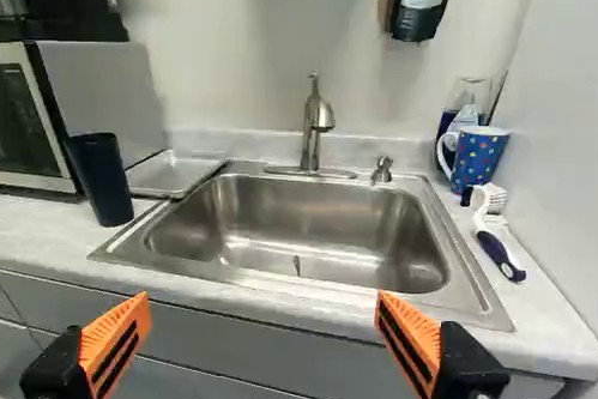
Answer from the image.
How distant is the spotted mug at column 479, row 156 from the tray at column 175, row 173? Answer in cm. 73.0 cm or so.
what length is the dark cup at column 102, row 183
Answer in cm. That's around 18.3 cm.
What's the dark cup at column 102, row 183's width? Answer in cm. roughly 7.7 cm
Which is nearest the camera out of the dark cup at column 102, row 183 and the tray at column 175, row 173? The dark cup is nearer.
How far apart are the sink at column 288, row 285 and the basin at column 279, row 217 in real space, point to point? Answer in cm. My estimate is 44.9 cm.
